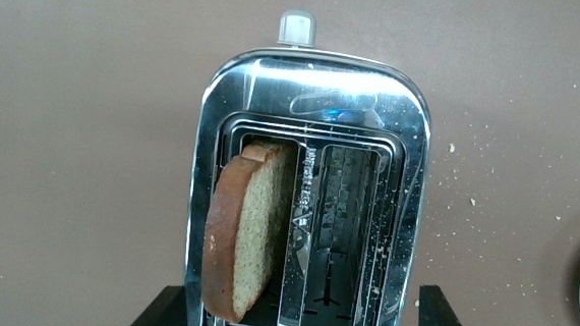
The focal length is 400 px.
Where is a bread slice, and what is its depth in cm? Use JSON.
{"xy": [249, 211], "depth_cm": 22.7}
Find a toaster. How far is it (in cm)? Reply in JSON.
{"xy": [322, 324], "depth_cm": 28.5}
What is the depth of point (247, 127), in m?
0.25
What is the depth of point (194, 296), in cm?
26.4
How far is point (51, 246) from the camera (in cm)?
45.8
